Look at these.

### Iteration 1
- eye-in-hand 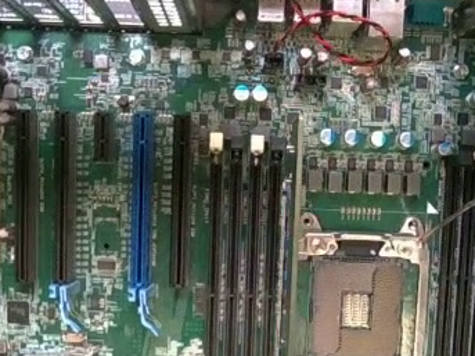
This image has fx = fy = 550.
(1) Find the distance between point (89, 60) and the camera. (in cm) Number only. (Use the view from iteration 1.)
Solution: 29.1

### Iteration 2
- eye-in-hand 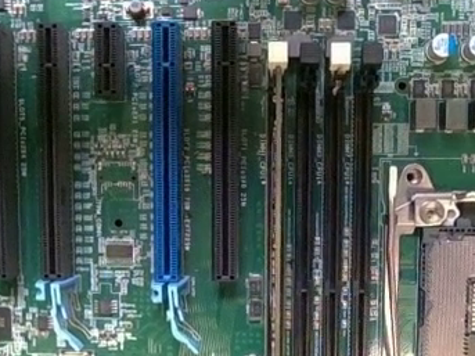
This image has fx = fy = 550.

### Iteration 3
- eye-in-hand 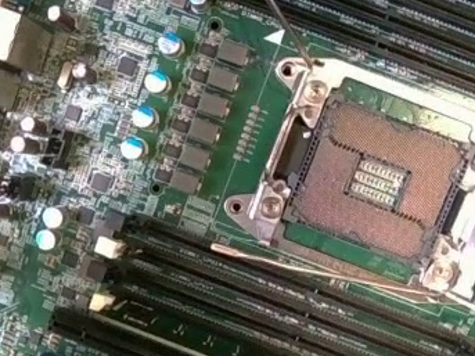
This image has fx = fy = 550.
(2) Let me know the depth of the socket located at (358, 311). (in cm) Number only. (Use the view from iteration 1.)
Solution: 29.0
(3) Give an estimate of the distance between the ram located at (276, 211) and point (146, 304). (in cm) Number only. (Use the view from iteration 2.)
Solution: 6.0
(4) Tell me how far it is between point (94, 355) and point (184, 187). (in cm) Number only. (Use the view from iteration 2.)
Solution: 7.2
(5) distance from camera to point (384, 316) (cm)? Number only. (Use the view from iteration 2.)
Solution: 19.5
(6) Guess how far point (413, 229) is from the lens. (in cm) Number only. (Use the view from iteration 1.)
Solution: 29.2
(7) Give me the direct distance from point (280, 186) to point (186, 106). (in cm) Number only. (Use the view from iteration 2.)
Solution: 4.5
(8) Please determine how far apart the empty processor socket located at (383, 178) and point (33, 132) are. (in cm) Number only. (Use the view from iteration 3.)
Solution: 13.5
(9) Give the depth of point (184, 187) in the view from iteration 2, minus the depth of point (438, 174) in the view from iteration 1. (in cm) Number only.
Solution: -9.3
